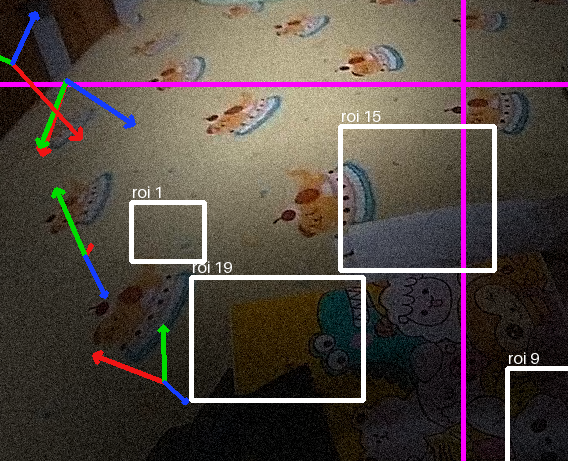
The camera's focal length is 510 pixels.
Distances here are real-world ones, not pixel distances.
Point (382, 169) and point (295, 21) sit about one hundred eighty-nine millimetres from each other.
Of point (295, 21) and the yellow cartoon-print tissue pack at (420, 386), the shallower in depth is the yellow cartoon-print tissue pack at (420, 386).
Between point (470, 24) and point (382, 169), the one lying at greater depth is point (470, 24).
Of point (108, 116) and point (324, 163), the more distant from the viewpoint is point (108, 116).
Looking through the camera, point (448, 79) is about two hundred thirty-four millimetres away.
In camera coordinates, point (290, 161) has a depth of two hundred seven millimetres.
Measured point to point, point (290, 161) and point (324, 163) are fifteen millimetres apart.
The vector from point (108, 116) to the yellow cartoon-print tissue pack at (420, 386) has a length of two hundred forty-six millimetres.
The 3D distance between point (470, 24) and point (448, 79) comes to eighty millimetres.
